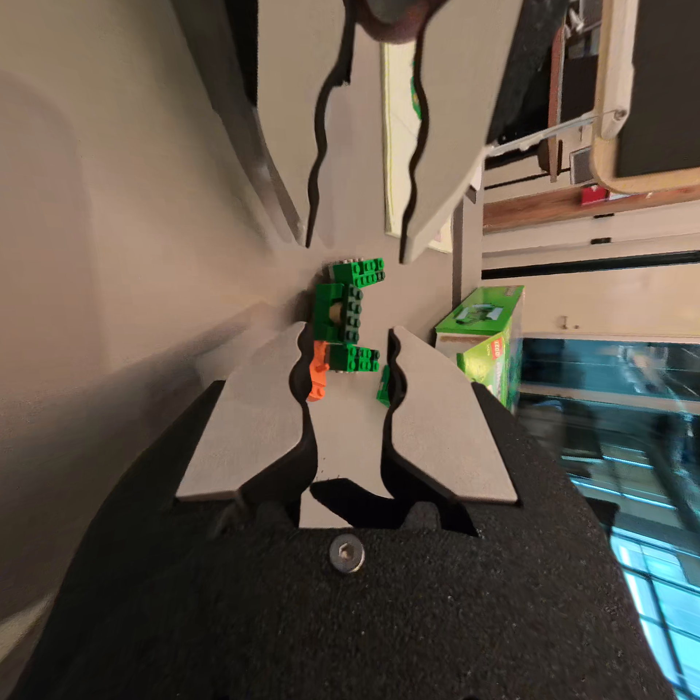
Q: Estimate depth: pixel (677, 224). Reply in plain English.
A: 255.7 centimetres, roughly.
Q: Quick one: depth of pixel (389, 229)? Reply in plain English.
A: Depth: 24.5 centimetres.
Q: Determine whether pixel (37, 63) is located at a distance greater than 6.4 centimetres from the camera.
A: Yes
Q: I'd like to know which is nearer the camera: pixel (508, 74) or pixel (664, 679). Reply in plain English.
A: The nearer one is pixel (664, 679).
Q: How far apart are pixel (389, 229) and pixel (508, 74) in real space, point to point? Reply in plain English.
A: Somewhere around 15.4 centimetres.
